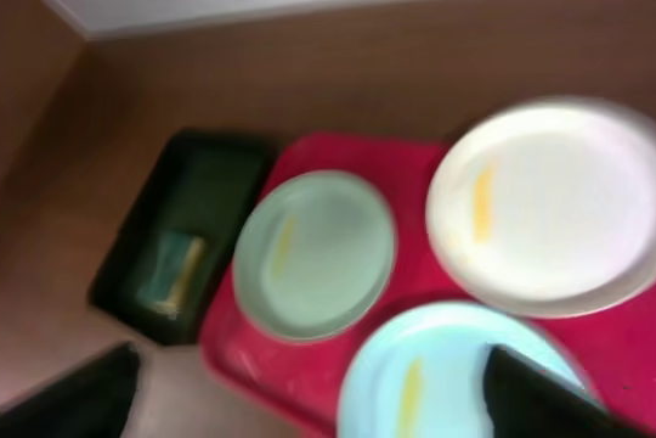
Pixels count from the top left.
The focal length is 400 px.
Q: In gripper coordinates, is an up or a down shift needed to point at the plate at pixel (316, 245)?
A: down
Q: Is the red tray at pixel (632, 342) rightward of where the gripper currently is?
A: yes
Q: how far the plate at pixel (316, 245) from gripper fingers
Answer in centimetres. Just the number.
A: 34.6
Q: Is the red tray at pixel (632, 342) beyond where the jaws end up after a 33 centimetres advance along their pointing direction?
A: no
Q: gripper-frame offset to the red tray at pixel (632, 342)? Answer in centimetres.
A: 24.0 right, then 13.4 down, then 15.6 forward
